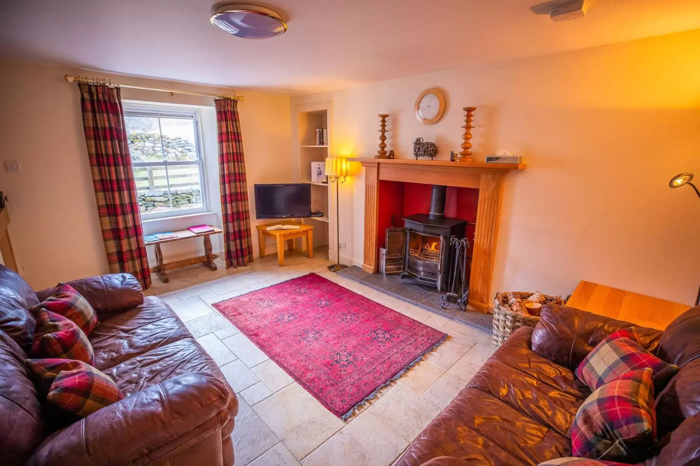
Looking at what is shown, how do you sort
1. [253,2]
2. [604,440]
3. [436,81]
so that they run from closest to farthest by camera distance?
[604,440], [253,2], [436,81]

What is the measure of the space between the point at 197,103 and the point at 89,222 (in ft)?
5.88

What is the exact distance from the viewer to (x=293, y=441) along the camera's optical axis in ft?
5.87

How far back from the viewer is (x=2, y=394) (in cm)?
108

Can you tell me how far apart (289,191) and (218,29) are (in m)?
2.66

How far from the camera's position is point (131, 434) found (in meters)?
1.17

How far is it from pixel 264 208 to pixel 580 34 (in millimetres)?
3782

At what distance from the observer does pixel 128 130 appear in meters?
3.79

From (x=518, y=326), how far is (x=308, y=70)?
2.86m

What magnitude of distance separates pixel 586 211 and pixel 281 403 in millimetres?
2624

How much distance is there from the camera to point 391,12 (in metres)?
1.71

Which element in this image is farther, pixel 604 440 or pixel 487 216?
pixel 487 216

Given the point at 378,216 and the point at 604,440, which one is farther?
the point at 378,216

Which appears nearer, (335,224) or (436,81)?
(436,81)

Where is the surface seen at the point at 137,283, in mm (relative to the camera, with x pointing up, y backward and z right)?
(-384, -2434, -1616)

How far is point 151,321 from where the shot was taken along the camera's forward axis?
86.6 inches

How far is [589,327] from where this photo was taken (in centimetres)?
176

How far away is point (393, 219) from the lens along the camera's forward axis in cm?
409

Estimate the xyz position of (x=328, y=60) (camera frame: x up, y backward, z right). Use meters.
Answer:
(1.44, -2.66, -0.18)

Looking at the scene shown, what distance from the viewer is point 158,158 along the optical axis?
4.03 m

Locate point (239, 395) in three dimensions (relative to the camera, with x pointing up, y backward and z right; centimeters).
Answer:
(-109, -213, -73)

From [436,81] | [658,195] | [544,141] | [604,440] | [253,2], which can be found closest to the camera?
[604,440]

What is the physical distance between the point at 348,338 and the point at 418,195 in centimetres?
198
